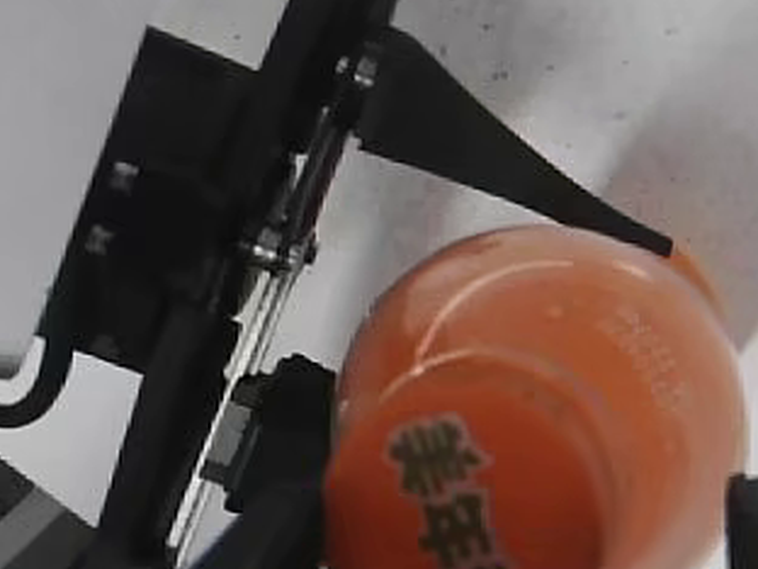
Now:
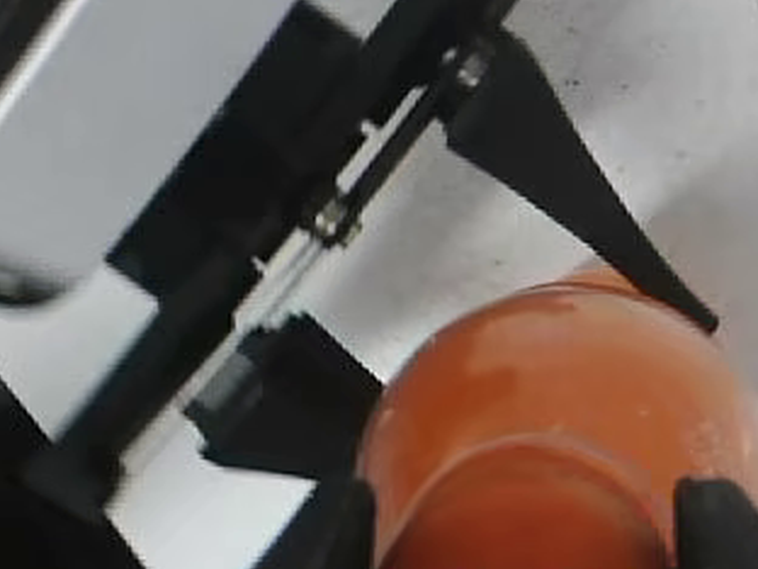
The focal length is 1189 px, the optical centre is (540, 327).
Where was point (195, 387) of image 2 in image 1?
[206, 449]
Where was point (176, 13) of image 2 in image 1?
[34, 82]
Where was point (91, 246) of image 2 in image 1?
[20, 314]
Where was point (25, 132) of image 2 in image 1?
out of view
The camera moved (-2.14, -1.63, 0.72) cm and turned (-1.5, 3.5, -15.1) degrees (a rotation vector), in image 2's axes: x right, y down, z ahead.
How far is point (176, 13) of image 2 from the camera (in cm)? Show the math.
Same point in image 1: (34, 82)
Lens distortion: small
Without the rotation = (34, 82) rotated by (1.5, -3.5, 15.1) degrees = (32, -95)
Parallax in x = 32 - 176 = -144 px
Pixels from centre = 32 - 540 = -508 px
Depth = (focal length * move right - pixels from centre * move ahead) / parallax = (1189 * (-2.14) - (-508) * 0.72) / (-144) = (-2544.46 - (-365.76)) / (-144) = -2178.7 / (-144) = 15.1 cm
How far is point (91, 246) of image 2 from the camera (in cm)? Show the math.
Same point in image 1: (20, 314)
Lens distortion: small
Without the rotation = (20, 314) rotated by (1.5, -3.5, 15.1) degrees = (-43, 133)
Parallax in x = -43 - 91 = -134 px
Pixels from centre = -43 - 540 = -583 px
Depth = (focal length * move right - pixels from centre * move ahead) / parallax = (1189 * (-2.14) - (-583) * 0.72) / (-134) = (-2544.46 - (-419.76)) / (-134) = -2124.7 / (-134) = 15.9 cm
